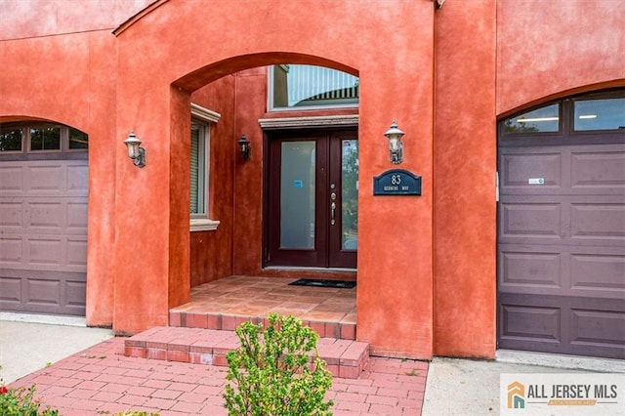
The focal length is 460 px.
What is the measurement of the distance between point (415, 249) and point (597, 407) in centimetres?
188

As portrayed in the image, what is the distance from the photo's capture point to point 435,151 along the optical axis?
4.62 metres

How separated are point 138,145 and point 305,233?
319cm

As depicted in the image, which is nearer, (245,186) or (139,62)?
(139,62)

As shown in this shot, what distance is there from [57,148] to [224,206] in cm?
245

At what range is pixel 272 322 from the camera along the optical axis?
8.60 feet

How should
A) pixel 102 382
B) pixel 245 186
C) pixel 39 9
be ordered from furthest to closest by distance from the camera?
pixel 245 186 > pixel 39 9 > pixel 102 382

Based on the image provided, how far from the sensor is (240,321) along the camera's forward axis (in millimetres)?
4770

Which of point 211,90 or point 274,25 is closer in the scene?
point 274,25

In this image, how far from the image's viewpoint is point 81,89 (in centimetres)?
573

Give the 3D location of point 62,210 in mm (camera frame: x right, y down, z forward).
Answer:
(-3327, 33, 6074)

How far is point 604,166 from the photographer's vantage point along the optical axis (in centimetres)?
440

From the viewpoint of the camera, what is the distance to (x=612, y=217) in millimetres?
4375

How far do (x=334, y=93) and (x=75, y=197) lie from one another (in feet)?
13.4

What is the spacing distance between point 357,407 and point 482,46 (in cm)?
355

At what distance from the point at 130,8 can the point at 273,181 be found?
3.21m

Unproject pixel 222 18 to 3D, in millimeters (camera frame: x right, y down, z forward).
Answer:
(-987, -2075, 4977)

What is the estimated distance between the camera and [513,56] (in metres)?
4.45

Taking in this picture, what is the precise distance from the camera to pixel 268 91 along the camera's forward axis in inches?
293

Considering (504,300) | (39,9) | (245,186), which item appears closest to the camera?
(504,300)

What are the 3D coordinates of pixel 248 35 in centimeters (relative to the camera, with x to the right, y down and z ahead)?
(-69, -185, 489)

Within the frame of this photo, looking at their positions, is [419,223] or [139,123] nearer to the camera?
[419,223]

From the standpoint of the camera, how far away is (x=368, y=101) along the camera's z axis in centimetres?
456
